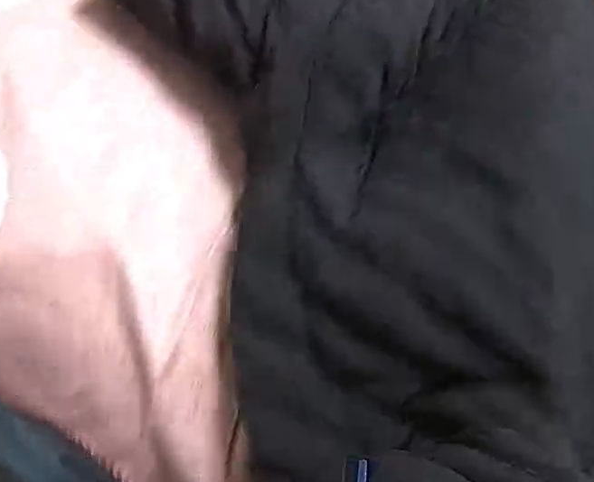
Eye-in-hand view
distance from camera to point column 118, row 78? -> Approx. 265mm.
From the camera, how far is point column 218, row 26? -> Approx. 253mm.
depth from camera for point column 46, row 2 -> Approx. 296mm.
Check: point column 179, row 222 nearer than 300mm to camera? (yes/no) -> Yes.
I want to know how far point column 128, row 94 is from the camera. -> Approx. 260mm.
